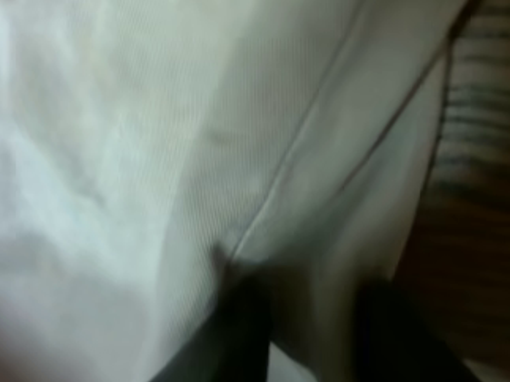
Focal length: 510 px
Give the depth of the cloth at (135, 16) relative to the camera. Use cm. 10
left/right distance from the fingertips to the cloth
Use cm. Count right as positive. -4
Based on the wrist camera, what up or down move of the end effector aligns it with the cloth in cm? Positive means down. -5
